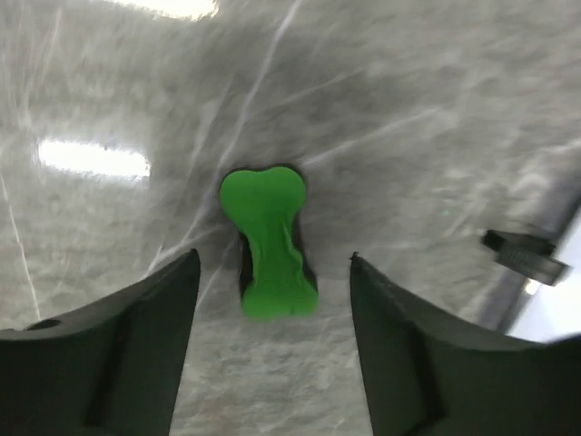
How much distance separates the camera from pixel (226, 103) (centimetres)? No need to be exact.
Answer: 14 centimetres
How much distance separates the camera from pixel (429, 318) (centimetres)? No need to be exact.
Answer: 8 centimetres
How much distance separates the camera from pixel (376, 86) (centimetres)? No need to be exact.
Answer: 15 centimetres
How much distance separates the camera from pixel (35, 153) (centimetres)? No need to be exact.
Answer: 14 centimetres
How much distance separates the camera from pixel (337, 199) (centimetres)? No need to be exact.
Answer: 17 centimetres
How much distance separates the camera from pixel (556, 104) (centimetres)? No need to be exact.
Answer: 17 centimetres
